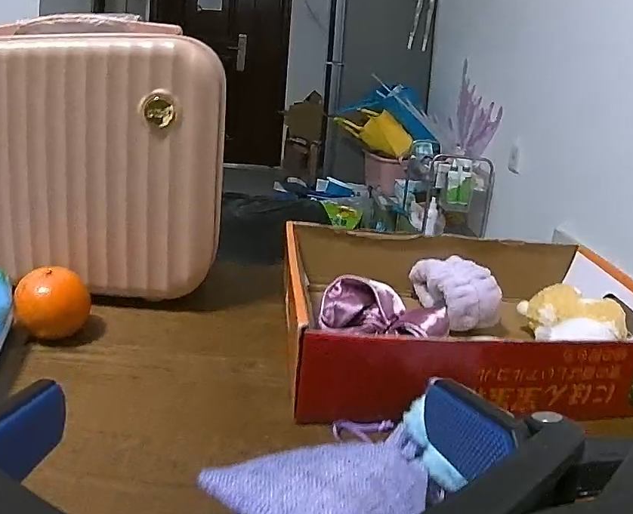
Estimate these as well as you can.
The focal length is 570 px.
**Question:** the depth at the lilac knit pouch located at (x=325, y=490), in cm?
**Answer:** ~22.4 centimeters

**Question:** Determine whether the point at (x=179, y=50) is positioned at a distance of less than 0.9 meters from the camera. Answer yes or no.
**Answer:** yes

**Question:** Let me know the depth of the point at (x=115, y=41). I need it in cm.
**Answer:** ~41.4 centimeters

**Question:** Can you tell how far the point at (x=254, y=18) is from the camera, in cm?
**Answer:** ~444.8 centimeters

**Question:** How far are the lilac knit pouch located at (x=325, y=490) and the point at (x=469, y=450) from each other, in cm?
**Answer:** ~12.0 centimeters

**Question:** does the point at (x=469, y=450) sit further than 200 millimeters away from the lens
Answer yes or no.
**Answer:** no

